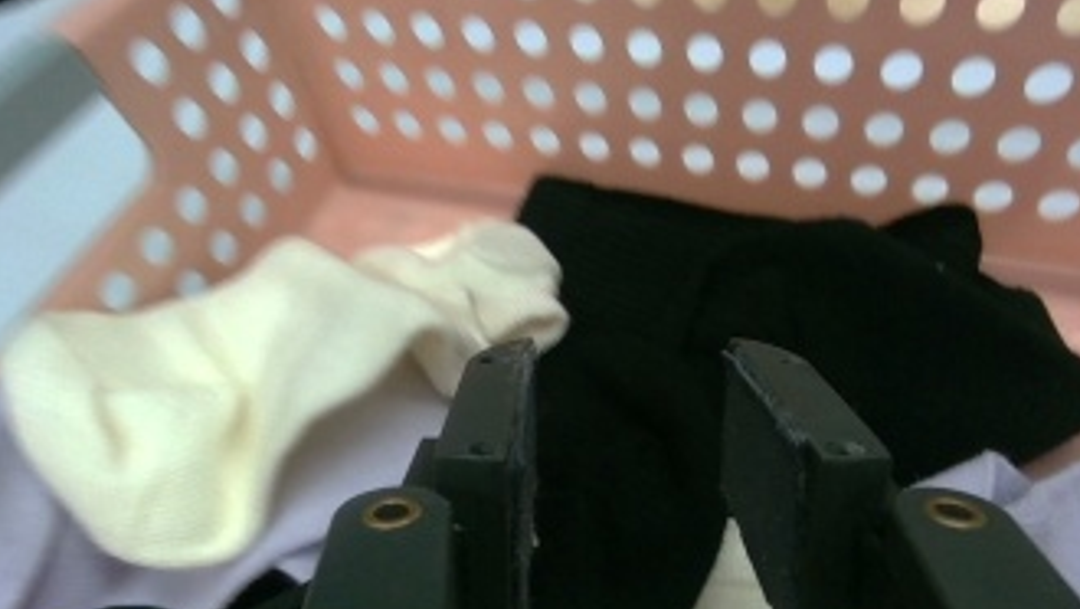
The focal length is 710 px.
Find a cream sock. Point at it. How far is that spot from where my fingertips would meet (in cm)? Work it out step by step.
Where the fingertips would meet: pixel (631, 404), depth ~ 11.2 cm
Cream sock: pixel (165, 397), depth ~ 13.4 cm
Ahead = object depth - fingertip depth = 13.4 - 11.2 = 2.2 cm
Right of the fingertips ~ -8.7 cm
Down from the fingertips ~ 0.0 cm
Total distance = sqrt(ahead**2 + right**2 + down**2) = sqrt(2.2**2 + (-8.7)**2 + 0.0**2) = 9.0 cm
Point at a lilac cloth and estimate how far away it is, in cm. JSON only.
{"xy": [24, 574], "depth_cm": 12.6}
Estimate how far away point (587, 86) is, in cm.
18.7
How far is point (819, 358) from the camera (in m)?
0.168
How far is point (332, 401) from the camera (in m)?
0.133
